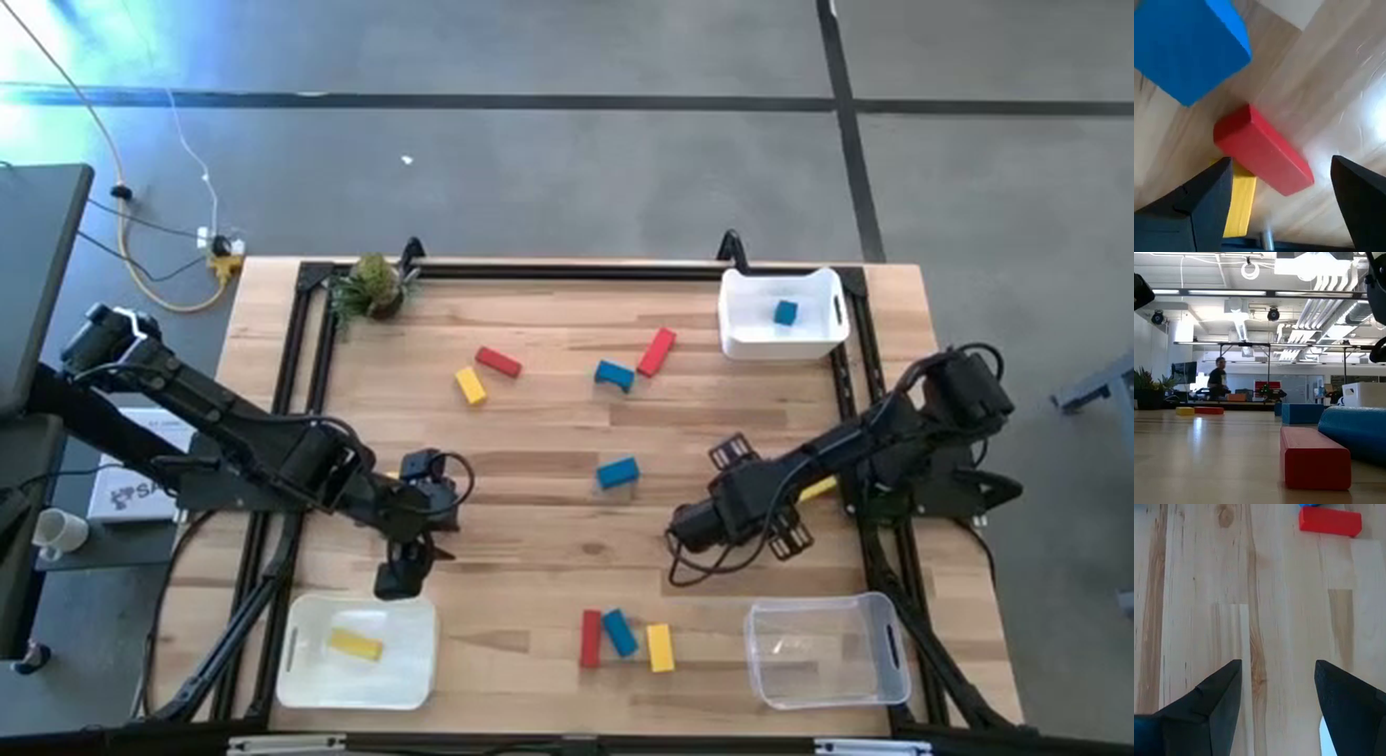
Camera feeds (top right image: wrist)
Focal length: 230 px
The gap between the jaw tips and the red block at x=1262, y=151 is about 0.8 inches.
